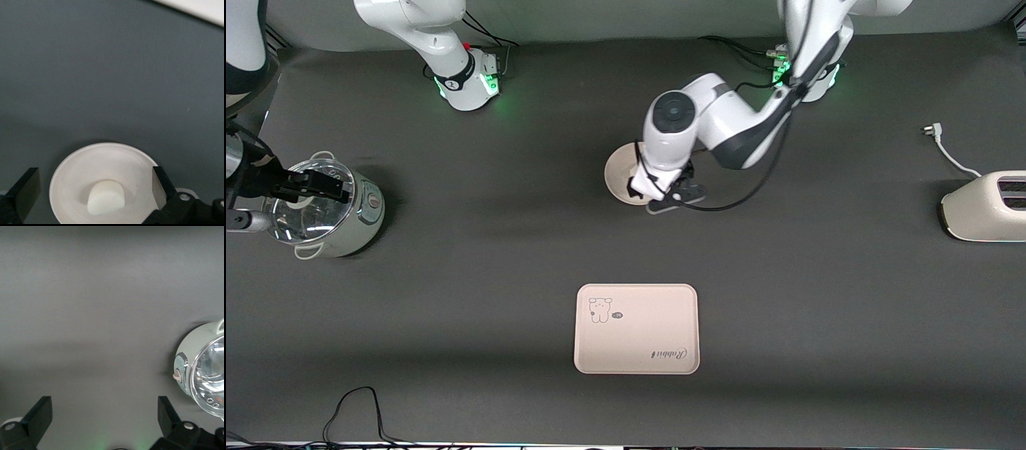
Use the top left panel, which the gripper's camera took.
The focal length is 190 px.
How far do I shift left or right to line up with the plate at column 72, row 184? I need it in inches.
2.1 in left

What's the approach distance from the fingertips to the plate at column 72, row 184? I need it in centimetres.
roughly 16.8 cm

